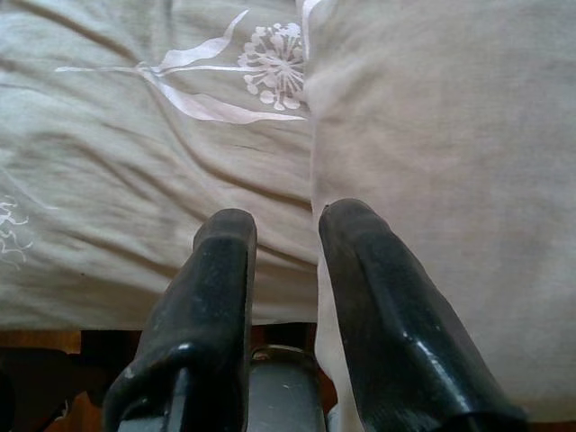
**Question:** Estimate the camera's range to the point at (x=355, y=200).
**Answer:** 0.101 meters

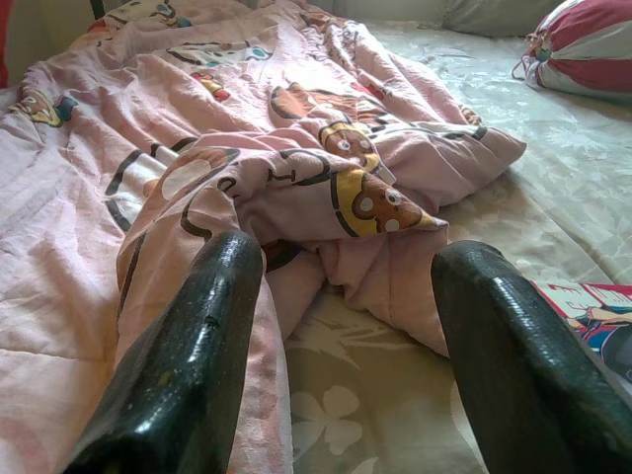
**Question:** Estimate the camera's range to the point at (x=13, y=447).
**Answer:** 0.185 meters

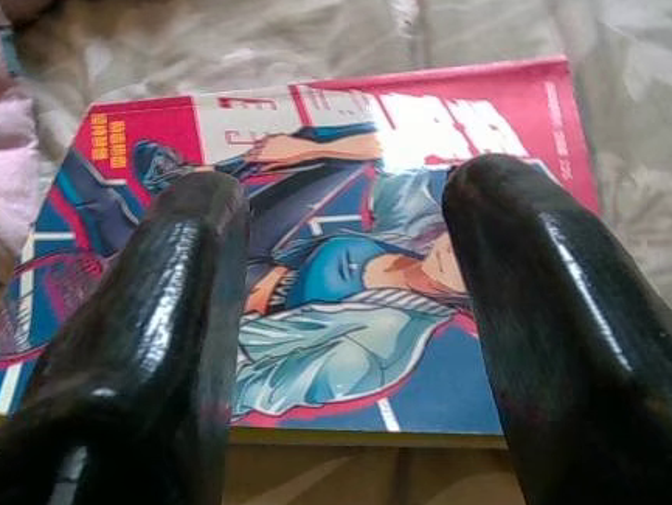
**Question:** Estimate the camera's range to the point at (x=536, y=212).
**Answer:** 0.074 meters

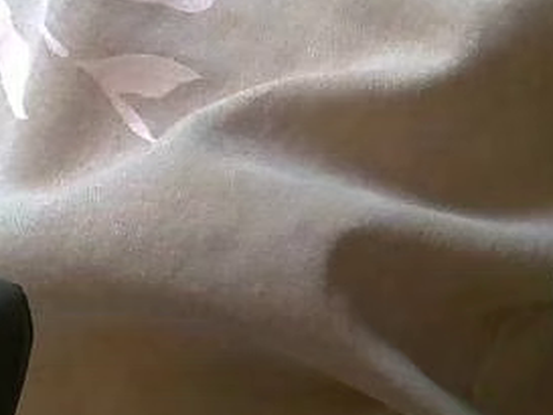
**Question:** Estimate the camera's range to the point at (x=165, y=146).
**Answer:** 0.120 meters

